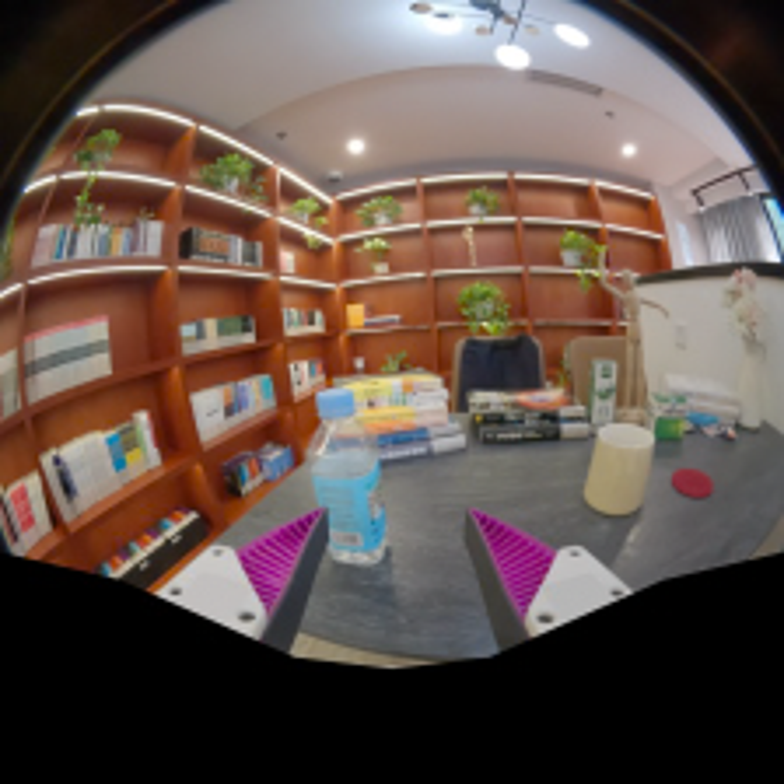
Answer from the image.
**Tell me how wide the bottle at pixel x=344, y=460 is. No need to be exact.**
0.06 m

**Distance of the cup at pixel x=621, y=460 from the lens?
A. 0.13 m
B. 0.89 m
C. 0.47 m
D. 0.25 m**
D. 0.25 m

